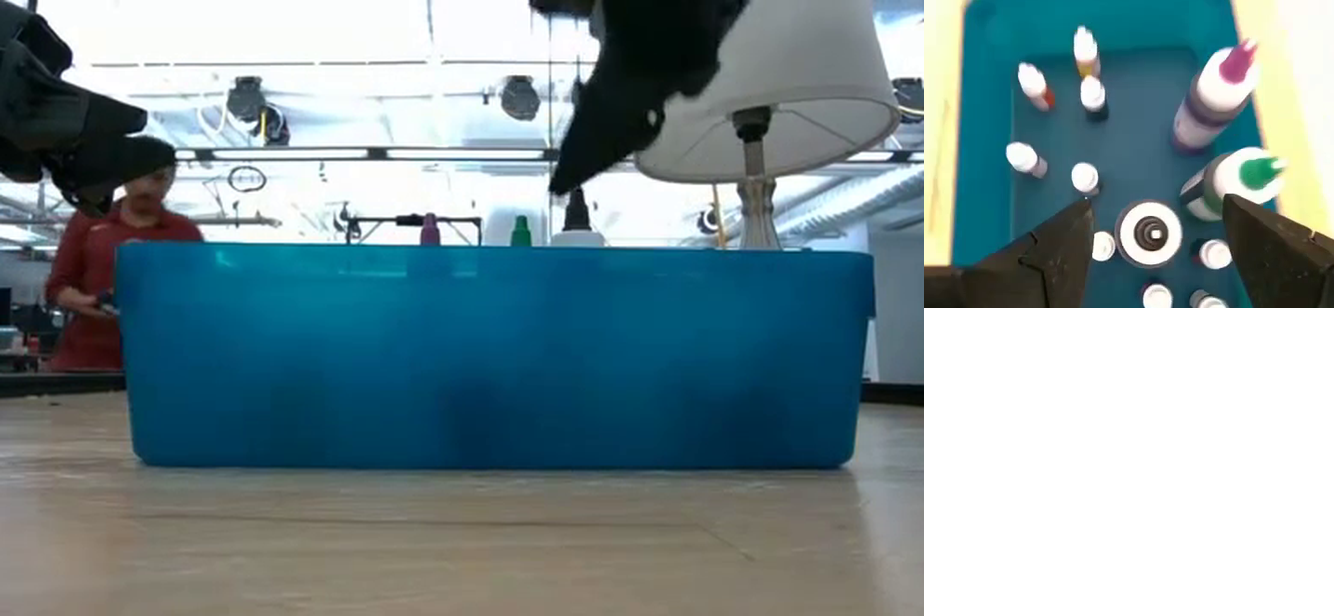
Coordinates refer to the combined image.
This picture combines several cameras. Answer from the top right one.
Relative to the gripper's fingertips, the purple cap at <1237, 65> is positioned 40 millimeters right, 45 millimeters up and 53 millimeters forward.
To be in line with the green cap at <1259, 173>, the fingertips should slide 44 millimeters right.
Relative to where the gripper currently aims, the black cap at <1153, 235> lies 0 millimeters left and 24 millimeters down.
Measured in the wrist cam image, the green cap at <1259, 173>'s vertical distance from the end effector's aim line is 3 millimeters up.
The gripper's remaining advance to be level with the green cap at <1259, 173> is 21 millimeters.
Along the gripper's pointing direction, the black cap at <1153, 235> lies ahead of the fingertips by 15 millimeters.
